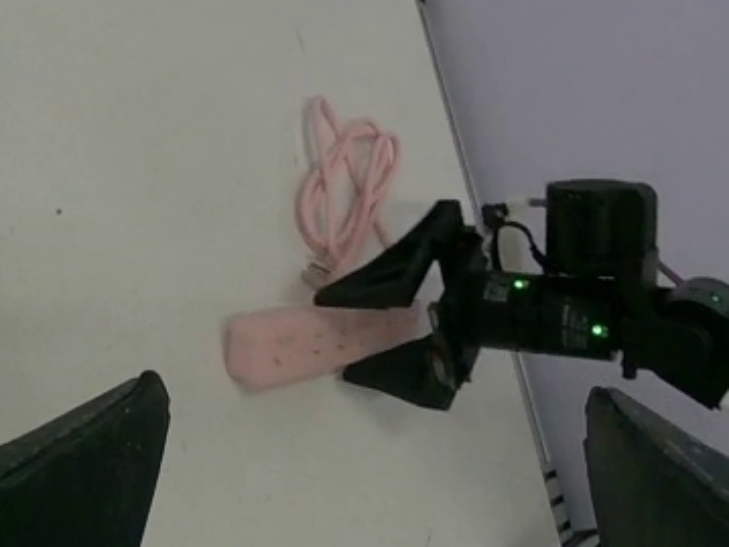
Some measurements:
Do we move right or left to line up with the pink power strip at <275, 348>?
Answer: Left
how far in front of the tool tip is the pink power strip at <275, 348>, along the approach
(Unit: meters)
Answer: 0.250 meters
